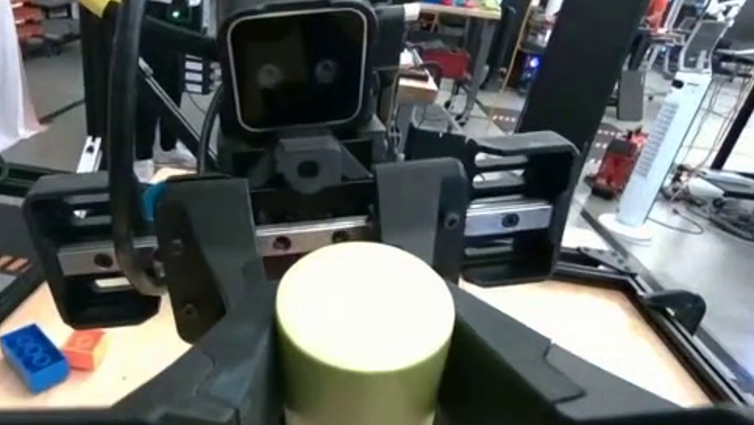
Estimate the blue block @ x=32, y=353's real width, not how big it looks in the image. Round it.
For the blue block @ x=32, y=353, the width is 4 cm.
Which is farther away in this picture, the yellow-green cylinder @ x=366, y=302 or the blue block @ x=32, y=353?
Looking at the yellow-green cylinder @ x=366, y=302 and the blue block @ x=32, y=353, the one further back is the blue block.
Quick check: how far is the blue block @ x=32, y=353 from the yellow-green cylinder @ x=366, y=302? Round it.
In the real scene, the blue block @ x=32, y=353 and the yellow-green cylinder @ x=366, y=302 are separated by 44 cm, point to point.
